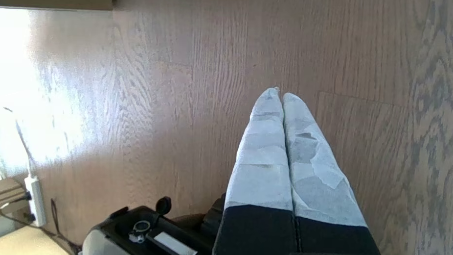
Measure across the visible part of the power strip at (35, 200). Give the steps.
Physical span ≈ 21.2 cm
Opposite edges: (31, 176), (40, 226)
Span in pixels = √((40 - 31)² + (226 - 176)²) = 51 px
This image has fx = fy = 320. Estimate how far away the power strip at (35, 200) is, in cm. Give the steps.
Depth = focal length · physical span / span in pixels = 320 · 21.2 / 51 = 133.0 cm
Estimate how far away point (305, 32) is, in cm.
46.0
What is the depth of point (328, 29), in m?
0.439
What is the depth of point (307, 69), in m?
0.472
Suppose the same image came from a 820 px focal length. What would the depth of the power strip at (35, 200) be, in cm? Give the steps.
Depth = focal length · physical span / span in pixels = 820 · 21.2 / 51 = 340.9 cm
